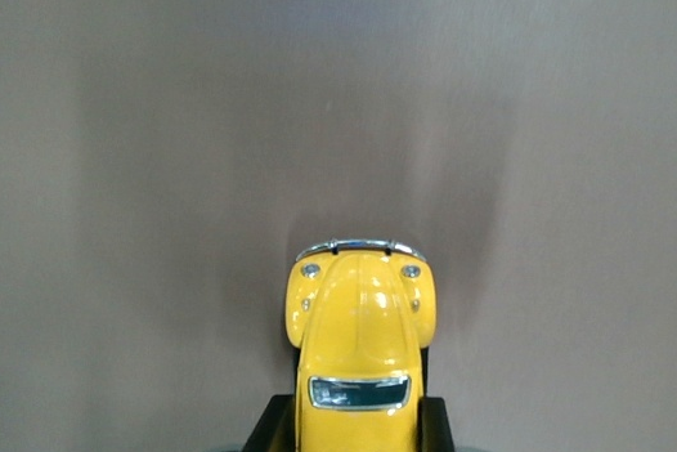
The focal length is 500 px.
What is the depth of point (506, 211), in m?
0.166
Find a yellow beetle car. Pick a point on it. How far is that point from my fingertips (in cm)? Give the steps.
Where the fingertips would meet: at (360, 425), depth ≈ 16.4 cm
Yellow beetle car: at (359, 307), depth ≈ 14.3 cm
Ahead = object depth − fingertip depth = 14.3 − 16.4 = -2.1 cm
Right of the fingertips ≈ 0.1 cm
Down from the fingertips ≈ -4.2 cm
Distance = √(ahead² + right² + down²) = √((-2.1)² + 0.1² + (-4.2)²) = 4.7 cm
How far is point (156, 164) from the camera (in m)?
0.158
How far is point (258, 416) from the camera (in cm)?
17.3
